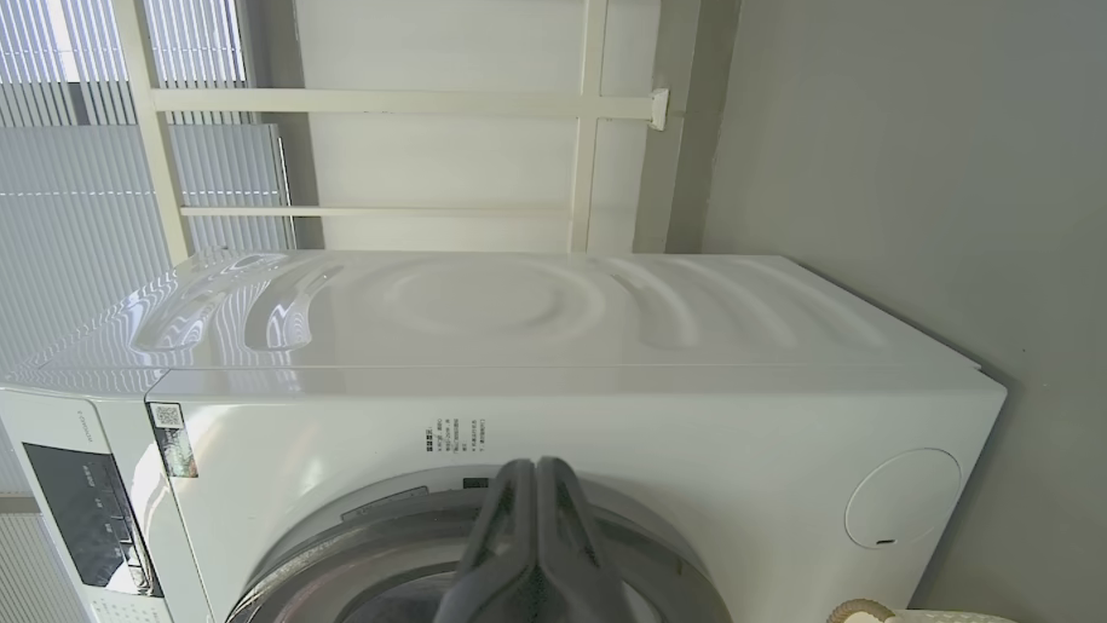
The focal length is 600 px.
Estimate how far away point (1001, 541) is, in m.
0.480
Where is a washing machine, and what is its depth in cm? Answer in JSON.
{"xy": [267, 427], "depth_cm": 41.4}
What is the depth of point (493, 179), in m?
1.042
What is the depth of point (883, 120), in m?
0.625
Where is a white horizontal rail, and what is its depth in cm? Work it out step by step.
Location: (622, 110)
Opposite edges: (150, 97), (656, 108)
Size in pixels = √((656 - 150)² + (108 - 97)²) = 506 px
Actual size ≈ 77.5 cm
Distance = focal length × actual size / size in pixels = 600 × 77.5 / 506 = 91.9 cm
